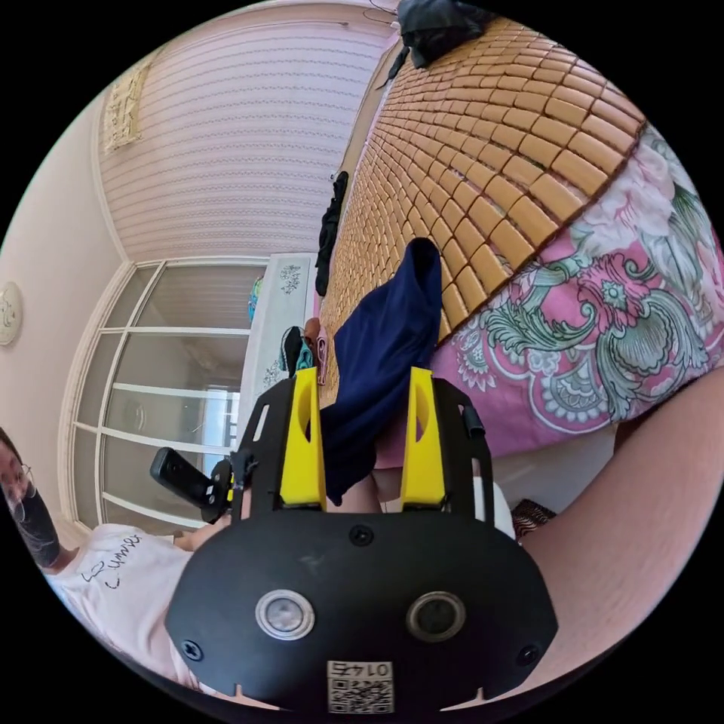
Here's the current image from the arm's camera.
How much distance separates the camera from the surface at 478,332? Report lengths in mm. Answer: Approximately 159 mm
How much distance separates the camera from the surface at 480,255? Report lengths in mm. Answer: Approximately 147 mm
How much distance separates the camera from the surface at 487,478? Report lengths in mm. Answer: Approximately 60 mm
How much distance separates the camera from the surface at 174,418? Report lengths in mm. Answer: Approximately 1345 mm
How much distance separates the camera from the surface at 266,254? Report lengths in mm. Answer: Approximately 1986 mm
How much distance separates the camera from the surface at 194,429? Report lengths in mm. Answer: Approximately 1377 mm
